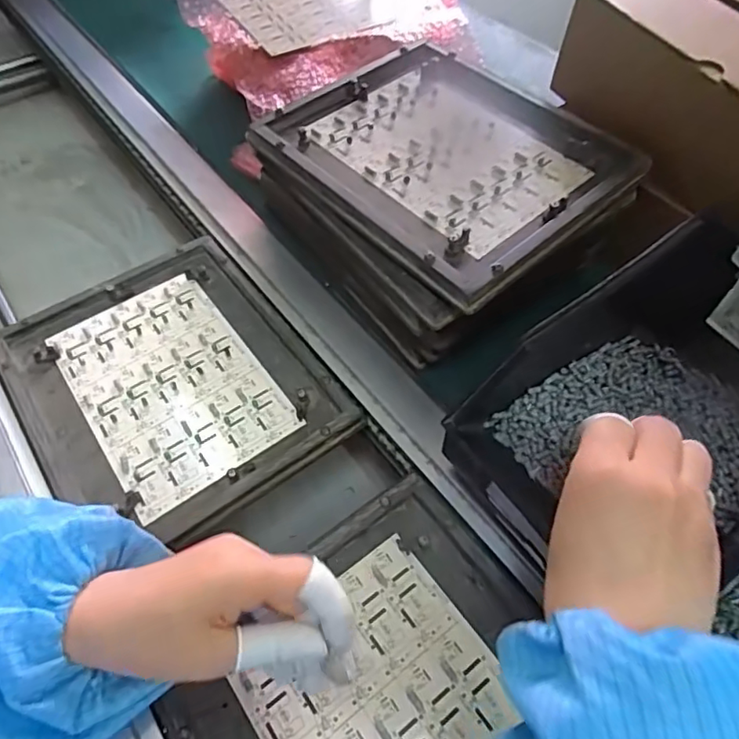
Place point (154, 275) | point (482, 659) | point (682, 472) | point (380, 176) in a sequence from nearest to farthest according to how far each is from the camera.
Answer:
point (682, 472), point (482, 659), point (380, 176), point (154, 275)

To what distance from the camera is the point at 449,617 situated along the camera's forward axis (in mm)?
340

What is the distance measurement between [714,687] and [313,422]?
0.936 ft

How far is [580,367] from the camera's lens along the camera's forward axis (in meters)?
0.39

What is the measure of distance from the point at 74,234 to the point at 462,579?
2.114 ft

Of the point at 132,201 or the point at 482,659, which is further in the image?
the point at 132,201

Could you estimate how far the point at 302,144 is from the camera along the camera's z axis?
432 mm

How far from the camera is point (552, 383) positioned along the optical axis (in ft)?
1.26

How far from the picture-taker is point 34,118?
83.4cm

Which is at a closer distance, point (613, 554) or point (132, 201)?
point (613, 554)

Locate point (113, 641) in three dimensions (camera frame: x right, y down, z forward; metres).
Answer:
(-0.121, 0.128, 0.261)

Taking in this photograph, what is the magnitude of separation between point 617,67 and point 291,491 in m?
0.43

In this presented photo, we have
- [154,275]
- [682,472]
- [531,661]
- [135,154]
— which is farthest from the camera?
[135,154]

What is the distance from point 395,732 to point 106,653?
0.16m

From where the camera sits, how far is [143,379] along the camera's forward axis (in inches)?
16.98

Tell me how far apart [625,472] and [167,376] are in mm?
334

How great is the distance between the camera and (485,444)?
35.5 cm

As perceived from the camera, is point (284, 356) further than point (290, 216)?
No

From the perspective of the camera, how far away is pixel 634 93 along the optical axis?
0.43 meters

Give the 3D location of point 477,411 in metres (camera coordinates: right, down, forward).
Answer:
(0.070, 0.027, 0.363)

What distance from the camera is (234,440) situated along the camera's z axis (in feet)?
1.33

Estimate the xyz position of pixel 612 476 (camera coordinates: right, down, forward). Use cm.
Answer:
(10.3, 4.5, 23.9)

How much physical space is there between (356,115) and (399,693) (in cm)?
41.5
